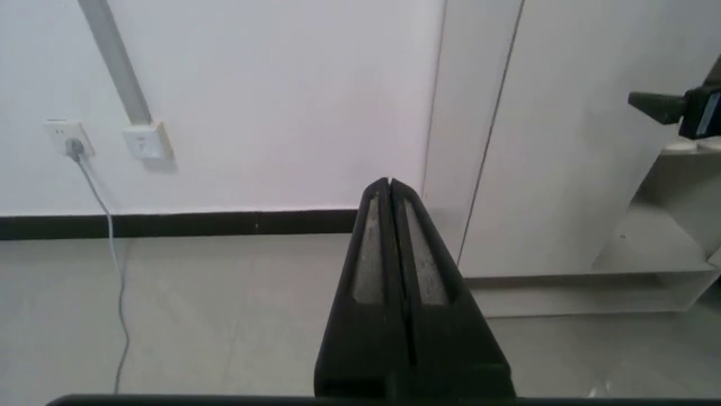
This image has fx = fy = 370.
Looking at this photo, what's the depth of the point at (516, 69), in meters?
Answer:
Depth: 0.337 meters.
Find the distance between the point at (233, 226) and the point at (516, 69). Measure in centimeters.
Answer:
About 55.0 centimeters apart.
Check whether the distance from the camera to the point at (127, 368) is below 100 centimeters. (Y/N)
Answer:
Y
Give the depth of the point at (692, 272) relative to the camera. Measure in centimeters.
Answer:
Around 58.4 centimeters.
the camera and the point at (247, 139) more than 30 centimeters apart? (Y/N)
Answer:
Y
